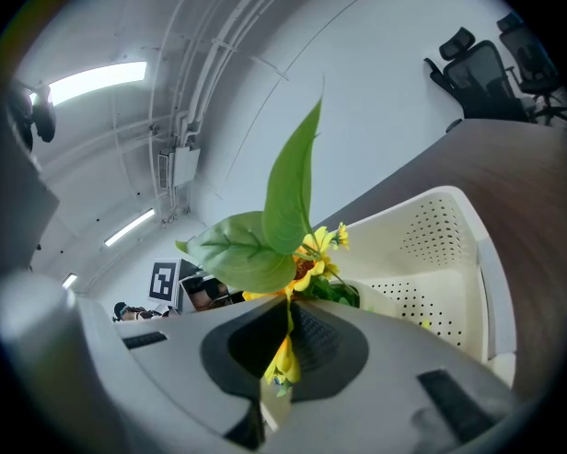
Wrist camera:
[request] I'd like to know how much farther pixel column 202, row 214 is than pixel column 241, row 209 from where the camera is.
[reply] By about 0.96 meters.
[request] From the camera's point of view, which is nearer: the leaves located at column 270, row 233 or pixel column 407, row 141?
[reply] Going with the leaves located at column 270, row 233.
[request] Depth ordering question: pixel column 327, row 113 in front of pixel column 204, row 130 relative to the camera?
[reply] Yes.
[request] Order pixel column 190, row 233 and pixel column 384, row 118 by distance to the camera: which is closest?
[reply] Pixel column 384, row 118 is nearer the lens.
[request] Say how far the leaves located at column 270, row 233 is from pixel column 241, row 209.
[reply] Best guess: 2.93 meters.
